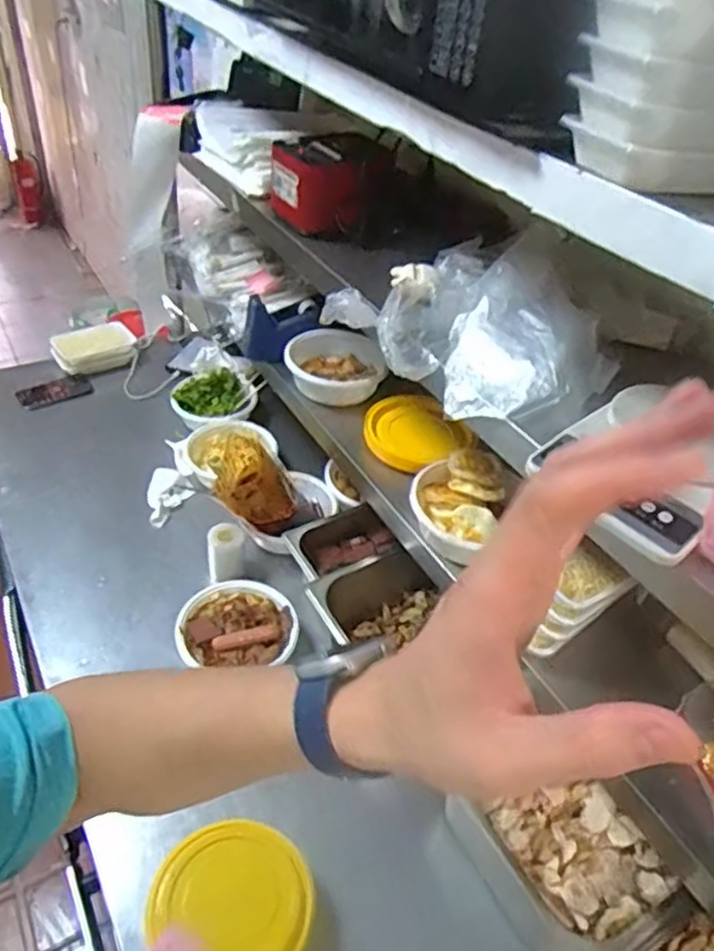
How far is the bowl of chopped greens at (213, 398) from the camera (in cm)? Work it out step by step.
Edges: (170, 404), (256, 388)
Physical size ≈ 18.3 cm
Size in the image = sqrt((256 - 170)^2 + (404 - 388)^2) = 87 px
Focal length ≈ 680 px
Distance from the camera = focal length * physical size / size in the image = 680 * 18.3 / 87 = 143.0 cm
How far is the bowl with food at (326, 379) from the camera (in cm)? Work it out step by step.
Edges: (285, 365), (387, 365)
Physical size ≈ 17.4 cm
Size in the image = 387 - 285 = 102 px
Distance from the camera = focal length * physical size / size in the image = 680 * 17.4 / 102 = 116.0 cm
